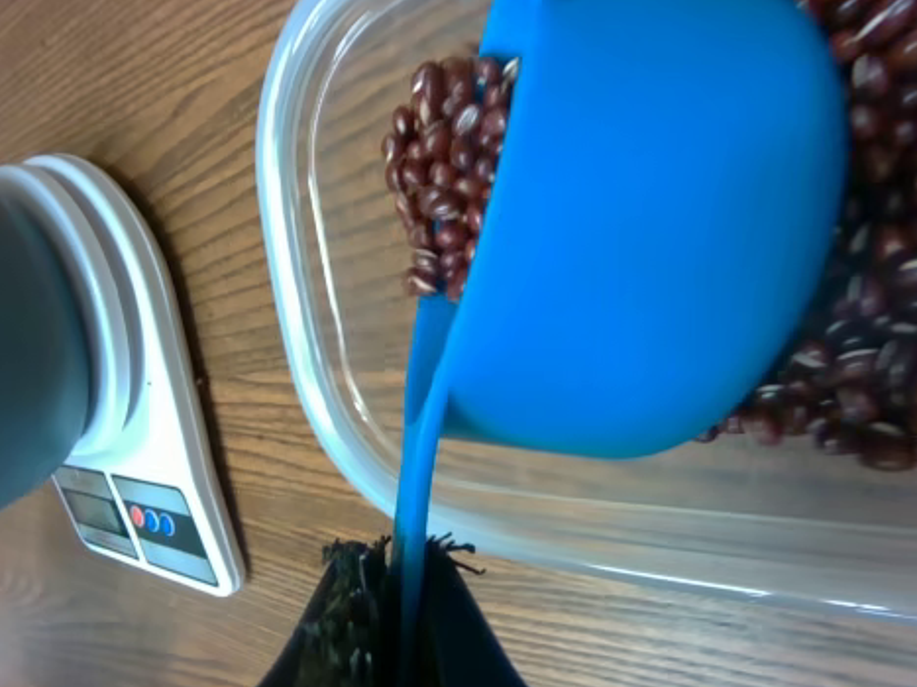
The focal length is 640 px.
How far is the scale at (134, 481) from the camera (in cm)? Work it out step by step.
Actual size ~ 21.7 cm
Opposite edges: (56, 156), (162, 576)
Apparent size = sqrt((162 - 56)**2 + (576 - 156)**2) = 433 px
Depth = focal length * actual size / apparent size = 640 * 21.7 / 433 = 32.1 cm
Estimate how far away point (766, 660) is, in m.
0.172
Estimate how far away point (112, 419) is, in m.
0.285
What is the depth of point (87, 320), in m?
0.266
